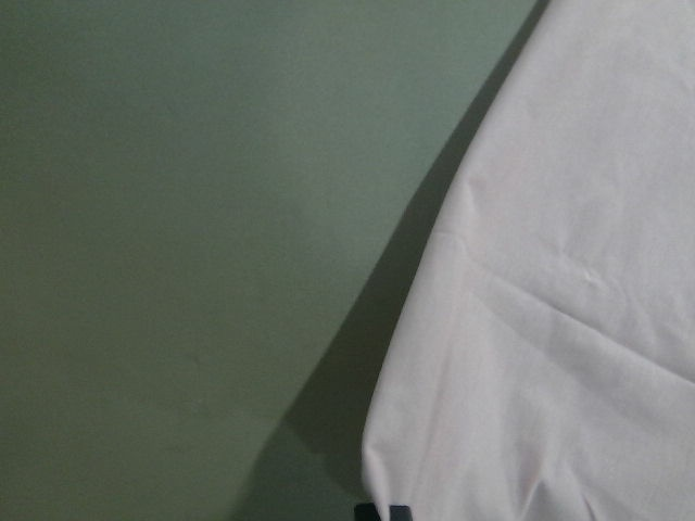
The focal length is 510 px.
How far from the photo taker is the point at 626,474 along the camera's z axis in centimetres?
20.3

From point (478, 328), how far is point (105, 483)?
6.01 inches

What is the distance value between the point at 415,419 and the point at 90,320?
125 millimetres

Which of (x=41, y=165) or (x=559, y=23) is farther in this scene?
(x=559, y=23)

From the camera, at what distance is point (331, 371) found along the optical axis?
0.197 metres

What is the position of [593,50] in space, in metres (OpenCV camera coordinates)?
(0.104, -0.090, 0.213)

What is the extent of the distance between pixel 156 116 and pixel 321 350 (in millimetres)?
111

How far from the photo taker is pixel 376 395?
17.8cm

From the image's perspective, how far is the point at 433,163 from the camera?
0.205 meters

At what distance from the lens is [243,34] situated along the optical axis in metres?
0.200

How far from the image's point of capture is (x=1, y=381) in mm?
185

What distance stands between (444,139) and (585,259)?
7.6 cm

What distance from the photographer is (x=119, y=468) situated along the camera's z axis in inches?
7.36

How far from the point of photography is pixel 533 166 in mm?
208

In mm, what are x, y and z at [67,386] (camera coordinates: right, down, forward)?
(-104, 46, 187)

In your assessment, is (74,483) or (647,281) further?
(647,281)

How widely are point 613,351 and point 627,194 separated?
0.065 m

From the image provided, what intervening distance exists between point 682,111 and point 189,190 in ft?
0.686

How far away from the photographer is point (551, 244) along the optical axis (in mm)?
206

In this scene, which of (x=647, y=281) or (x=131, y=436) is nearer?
(x=131, y=436)

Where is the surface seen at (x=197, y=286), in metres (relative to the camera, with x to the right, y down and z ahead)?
(-0.058, 0.009, 0.193)
